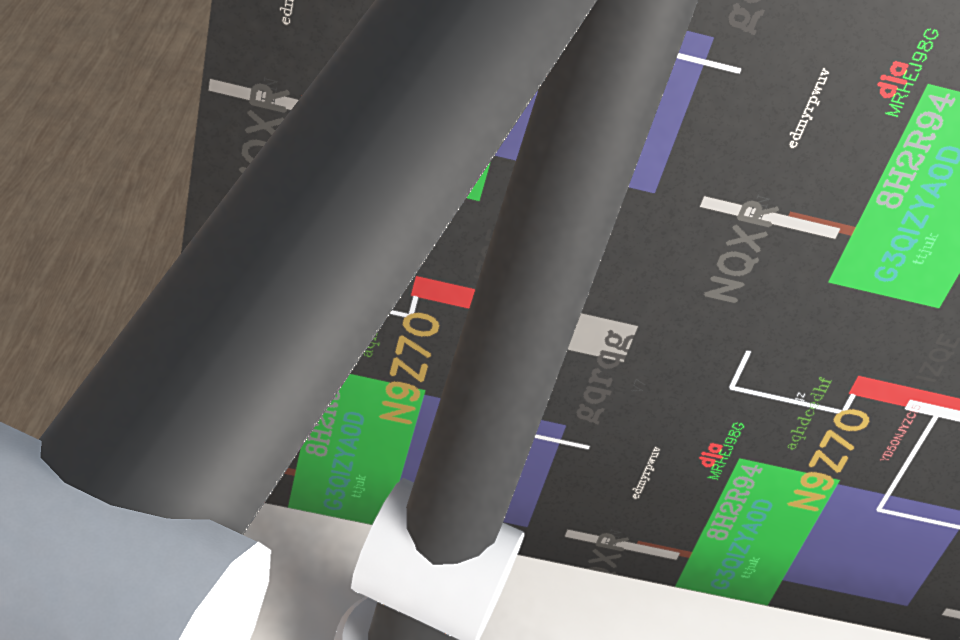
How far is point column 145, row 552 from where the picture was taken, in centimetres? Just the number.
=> 28.6
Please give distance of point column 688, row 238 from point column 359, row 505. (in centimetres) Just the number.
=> 35.9
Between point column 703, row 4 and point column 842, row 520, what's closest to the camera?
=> point column 703, row 4
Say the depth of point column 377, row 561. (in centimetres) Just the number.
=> 72.5
